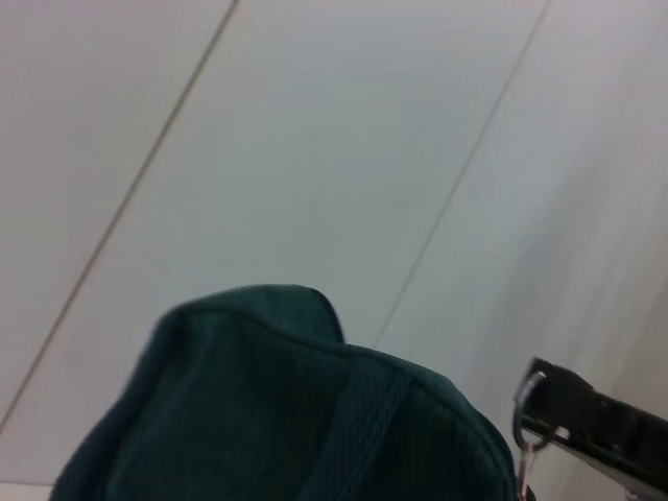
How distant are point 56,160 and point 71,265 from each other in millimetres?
72

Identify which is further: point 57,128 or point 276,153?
point 276,153

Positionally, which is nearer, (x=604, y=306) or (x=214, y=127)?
(x=214, y=127)

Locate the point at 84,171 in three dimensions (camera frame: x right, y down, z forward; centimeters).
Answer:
(-15.7, -5.3, 41.3)

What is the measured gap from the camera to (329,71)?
20.93 inches

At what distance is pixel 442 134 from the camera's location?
0.672 m

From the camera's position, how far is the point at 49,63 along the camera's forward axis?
0.379 metres

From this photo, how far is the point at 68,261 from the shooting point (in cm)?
42.4

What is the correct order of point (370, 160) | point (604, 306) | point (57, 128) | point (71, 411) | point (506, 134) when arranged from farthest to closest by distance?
point (604, 306) → point (506, 134) → point (370, 160) → point (71, 411) → point (57, 128)

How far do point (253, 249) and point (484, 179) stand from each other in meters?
0.354

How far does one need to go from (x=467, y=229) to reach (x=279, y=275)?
11.95 inches

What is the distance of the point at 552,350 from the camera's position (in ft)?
3.771

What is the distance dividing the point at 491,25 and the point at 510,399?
0.650 metres

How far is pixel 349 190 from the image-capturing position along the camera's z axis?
1.961ft

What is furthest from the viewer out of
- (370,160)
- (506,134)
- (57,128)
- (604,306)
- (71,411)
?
(604,306)

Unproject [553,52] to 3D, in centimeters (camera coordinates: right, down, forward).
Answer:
(27.6, -24.5, 78.3)

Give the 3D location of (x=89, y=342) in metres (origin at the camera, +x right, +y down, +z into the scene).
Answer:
(-0.169, 0.063, 0.454)

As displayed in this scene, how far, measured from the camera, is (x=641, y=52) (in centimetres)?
97.1

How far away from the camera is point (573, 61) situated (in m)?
0.826

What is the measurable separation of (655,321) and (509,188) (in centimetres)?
99.3

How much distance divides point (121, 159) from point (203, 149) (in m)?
0.063

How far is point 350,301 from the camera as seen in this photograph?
656 mm

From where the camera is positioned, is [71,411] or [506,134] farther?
[506,134]
